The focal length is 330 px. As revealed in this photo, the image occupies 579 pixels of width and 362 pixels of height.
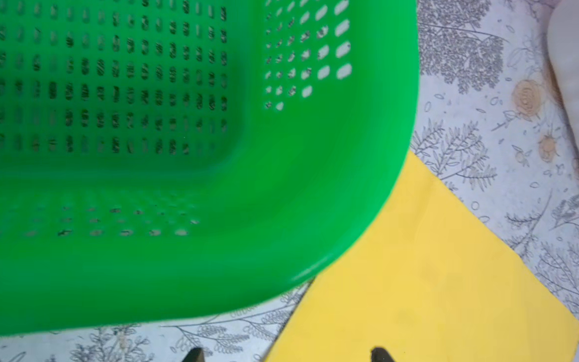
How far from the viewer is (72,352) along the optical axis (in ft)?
0.517

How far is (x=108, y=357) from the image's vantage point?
6.38 inches

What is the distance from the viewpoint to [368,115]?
0.338ft

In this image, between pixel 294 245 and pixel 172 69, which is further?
pixel 172 69

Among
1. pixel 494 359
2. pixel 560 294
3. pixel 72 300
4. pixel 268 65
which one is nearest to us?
pixel 72 300

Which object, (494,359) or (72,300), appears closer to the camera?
(72,300)

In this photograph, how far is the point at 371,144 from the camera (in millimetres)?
101

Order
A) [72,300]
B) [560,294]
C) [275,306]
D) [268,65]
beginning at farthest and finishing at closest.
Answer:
[560,294] > [275,306] > [268,65] > [72,300]

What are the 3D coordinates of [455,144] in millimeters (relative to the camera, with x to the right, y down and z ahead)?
(115, -23, 230)

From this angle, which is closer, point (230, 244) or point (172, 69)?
point (230, 244)

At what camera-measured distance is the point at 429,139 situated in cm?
22.4

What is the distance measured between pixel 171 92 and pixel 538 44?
279 mm

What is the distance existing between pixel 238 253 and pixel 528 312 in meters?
0.247

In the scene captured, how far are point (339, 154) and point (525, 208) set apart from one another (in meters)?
0.216

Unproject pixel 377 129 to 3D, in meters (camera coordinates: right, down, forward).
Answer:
(0.027, -0.015, 0.102)

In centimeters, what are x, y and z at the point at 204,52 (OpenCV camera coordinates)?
(-4.6, -6.4, 17.7)

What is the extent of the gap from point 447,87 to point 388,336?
16.0 centimetres

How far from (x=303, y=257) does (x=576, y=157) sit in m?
0.286

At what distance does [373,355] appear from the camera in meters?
0.090

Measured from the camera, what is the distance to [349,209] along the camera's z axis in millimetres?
98

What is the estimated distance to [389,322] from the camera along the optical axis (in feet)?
0.674

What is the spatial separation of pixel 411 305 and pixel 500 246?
3.18 inches

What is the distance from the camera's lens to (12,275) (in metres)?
0.074
